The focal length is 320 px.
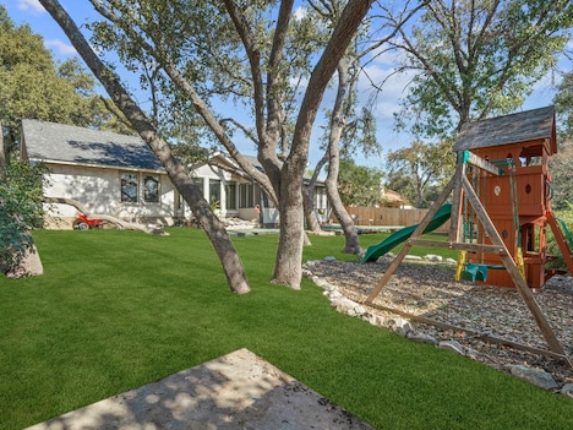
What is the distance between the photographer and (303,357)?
3.30 m

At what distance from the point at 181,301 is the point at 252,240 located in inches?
342

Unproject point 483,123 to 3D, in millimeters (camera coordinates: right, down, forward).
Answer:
(4484, -2099, 7399)

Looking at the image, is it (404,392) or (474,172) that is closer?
(404,392)

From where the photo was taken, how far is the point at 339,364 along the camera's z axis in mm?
3172

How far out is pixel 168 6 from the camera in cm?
597

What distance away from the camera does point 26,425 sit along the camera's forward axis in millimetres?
2180

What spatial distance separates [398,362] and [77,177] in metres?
17.2

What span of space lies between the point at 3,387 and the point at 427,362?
3861 millimetres

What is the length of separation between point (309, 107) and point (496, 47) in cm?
886

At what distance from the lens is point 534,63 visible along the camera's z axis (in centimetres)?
972

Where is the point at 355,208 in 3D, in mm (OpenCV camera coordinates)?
(5722, -498, 26690)

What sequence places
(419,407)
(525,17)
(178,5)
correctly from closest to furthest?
1. (419,407)
2. (178,5)
3. (525,17)

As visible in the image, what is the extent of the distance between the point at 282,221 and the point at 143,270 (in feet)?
11.2

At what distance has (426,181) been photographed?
129ft

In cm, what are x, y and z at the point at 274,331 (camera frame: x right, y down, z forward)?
(-15, 144, 392)

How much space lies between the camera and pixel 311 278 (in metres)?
6.77

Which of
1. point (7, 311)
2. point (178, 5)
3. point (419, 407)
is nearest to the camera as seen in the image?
point (419, 407)

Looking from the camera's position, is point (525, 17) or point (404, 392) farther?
point (525, 17)

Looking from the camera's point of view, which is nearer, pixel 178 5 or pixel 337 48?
pixel 337 48

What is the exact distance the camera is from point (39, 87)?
20.6m

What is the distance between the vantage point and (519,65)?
9.78m

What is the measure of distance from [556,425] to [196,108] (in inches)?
248
